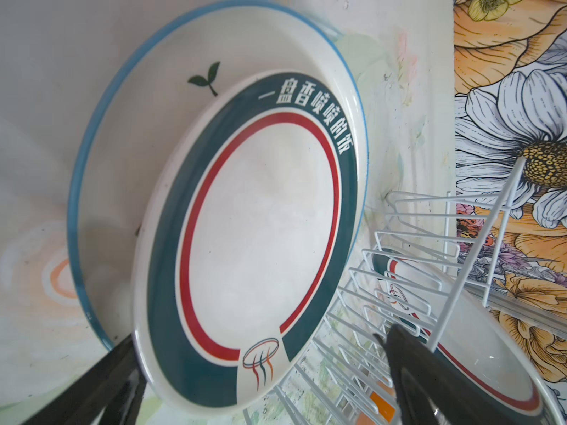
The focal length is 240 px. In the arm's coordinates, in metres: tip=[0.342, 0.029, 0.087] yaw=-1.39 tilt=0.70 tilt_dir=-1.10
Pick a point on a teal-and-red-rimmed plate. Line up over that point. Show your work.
Teal-and-red-rimmed plate: at (259, 239)
Spot straight below the gripper: (215, 287)
Error right in the picture ≈ 0.035 m
Error up in the picture ≈ 0.014 m
Picture right, in the arm's axes = (cos(yaw), sin(yaw)) = (cos(-1.39), sin(-1.39)) = (0.180, -0.984)
Picture up, in the arm's axes = (-sin(yaw), cos(yaw)) = (0.984, 0.180)
Move = error right × picture right + error up × picture up = 0.035 × (0.180, -0.984) + 0.014 × (0.984, 0.180) = (0.020, -0.032) m
Target = tip + move = (0.342, 0.029) + (0.020, -0.032) = (0.362, -0.003) m
Distance to move = √(0.020² + (-0.032)²) = 0.038 m
Lined up to begin with (within 0.02 m)? 0.038 ≥ 0.02, so no
